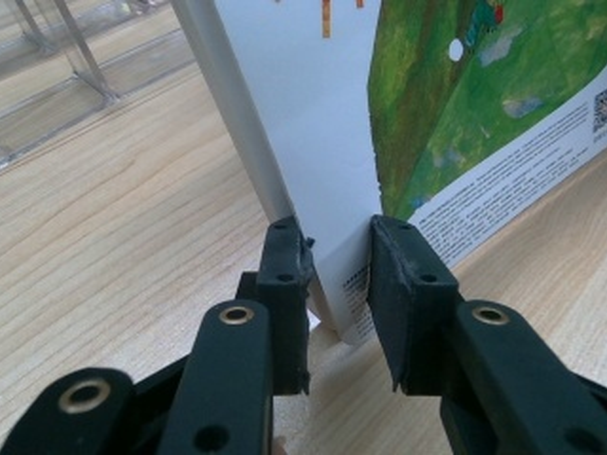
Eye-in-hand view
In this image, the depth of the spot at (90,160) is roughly 19.7 centimetres.
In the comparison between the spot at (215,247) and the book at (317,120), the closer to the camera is the book at (317,120).
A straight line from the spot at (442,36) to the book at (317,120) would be 3.6 centimetres long.
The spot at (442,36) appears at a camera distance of 9.0 centimetres.
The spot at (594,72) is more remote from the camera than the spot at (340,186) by 4.1 centimetres.
